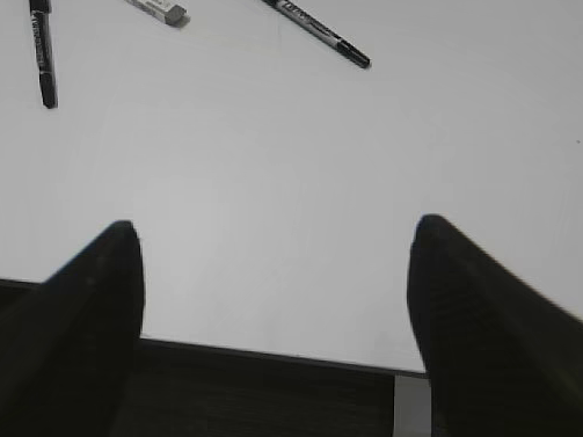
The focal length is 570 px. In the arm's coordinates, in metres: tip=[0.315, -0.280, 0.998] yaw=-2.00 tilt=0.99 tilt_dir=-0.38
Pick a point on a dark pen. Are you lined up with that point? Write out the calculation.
Dark pen: pixel (41, 8)
Where the gripper would land if it went straight down: (302, 407)
Error right in the picture ≈ -0.196 m
Error up in the picture ≈ 0.294 m
Picture right, in the arm's axes = (cos(yaw), sin(yaw)) = (cos(-2.00), sin(-2.00)) = (-0.416, -0.909)
Picture up, in the arm's axes = (-sin(yaw), cos(yaw)) = (0.909, -0.416)
Move = error right × picture right + error up × picture up = -0.196 × (-0.416, -0.909) + 0.294 × (0.909, -0.416) = (0.349, 0.056) m
New position = tip + move = (0.315, -0.280) + (0.349, 0.056) = (0.664, -0.224) m
Distance to move = √(0.349² + 0.056²) = 0.353 m
Lined up (within 0.02 m)? 0.353 ≥ 0.02, so no
